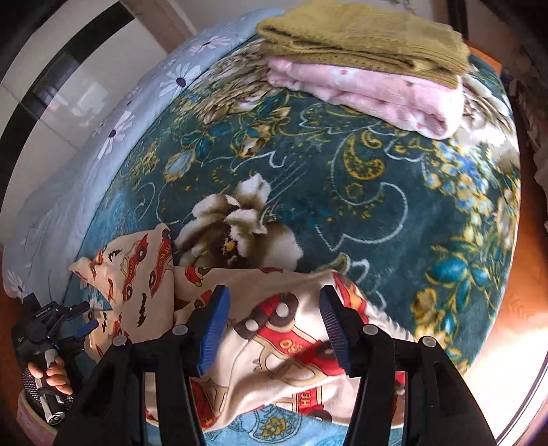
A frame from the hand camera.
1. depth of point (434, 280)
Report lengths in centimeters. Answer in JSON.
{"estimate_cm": 14.4}
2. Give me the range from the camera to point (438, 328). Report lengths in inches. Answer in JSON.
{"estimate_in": 5.1}
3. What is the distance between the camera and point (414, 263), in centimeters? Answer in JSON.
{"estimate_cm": 15.6}
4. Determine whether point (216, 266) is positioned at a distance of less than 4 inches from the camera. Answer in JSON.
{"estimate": false}
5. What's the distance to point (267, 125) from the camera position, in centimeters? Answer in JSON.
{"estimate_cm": 27.5}
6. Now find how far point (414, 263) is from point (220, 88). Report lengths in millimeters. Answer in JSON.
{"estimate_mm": 498}
